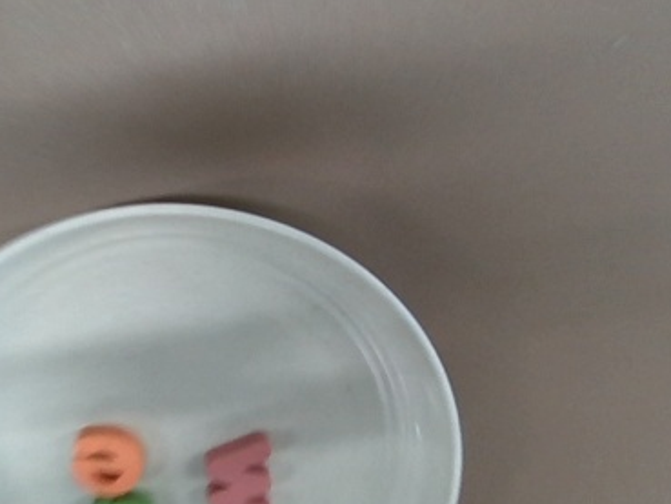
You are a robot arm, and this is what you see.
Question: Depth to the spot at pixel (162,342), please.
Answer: 24.0 cm

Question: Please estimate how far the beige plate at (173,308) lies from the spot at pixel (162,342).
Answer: 1.4 cm

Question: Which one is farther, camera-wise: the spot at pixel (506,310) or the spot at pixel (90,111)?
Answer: The spot at pixel (506,310)

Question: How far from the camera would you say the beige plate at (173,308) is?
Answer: 23.7 cm

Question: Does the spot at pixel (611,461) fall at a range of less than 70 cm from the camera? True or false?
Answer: True

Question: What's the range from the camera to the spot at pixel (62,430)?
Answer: 24.3 cm

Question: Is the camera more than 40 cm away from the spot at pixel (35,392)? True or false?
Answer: False

